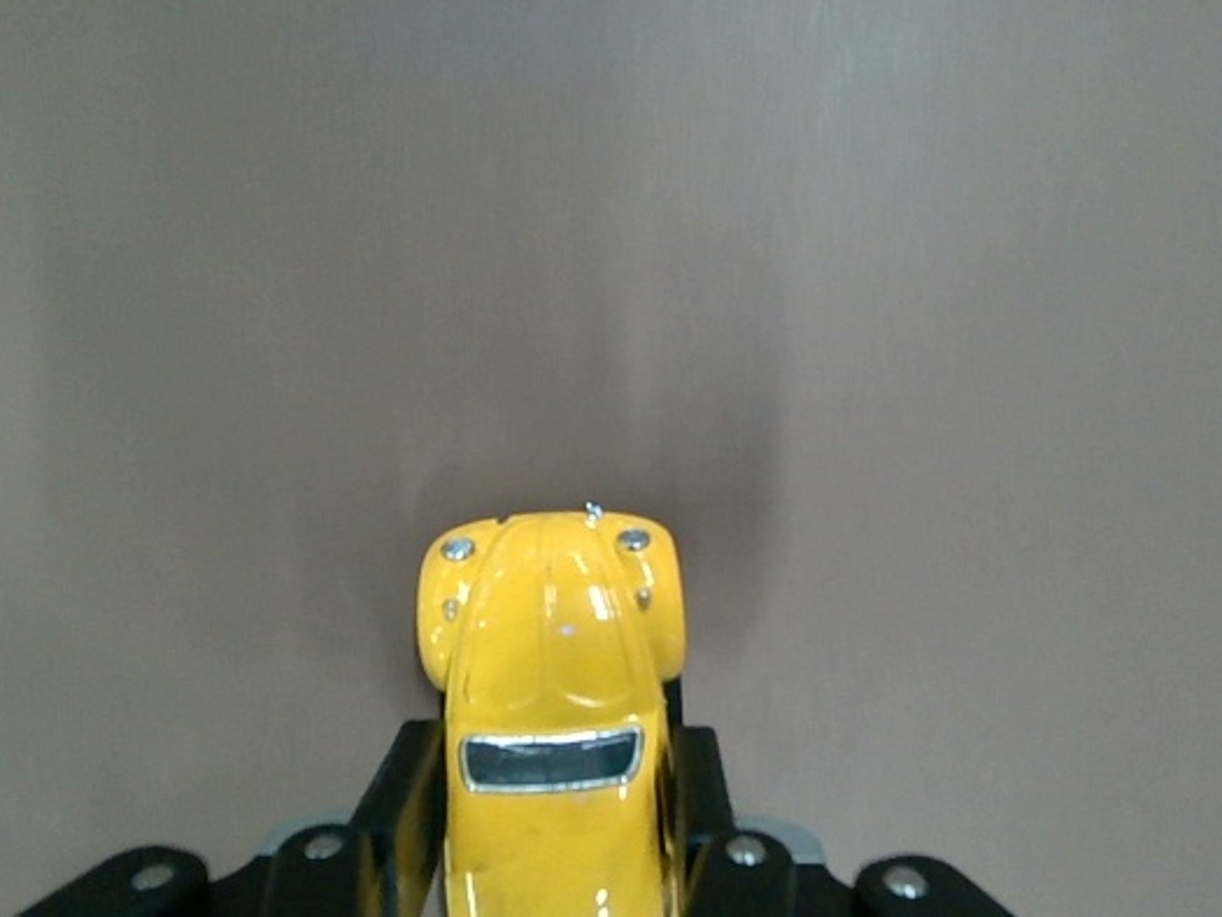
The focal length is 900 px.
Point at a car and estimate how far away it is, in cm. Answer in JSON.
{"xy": [552, 759], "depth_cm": 14.1}
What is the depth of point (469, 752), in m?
0.142
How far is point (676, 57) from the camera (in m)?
0.172
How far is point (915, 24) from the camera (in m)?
0.173
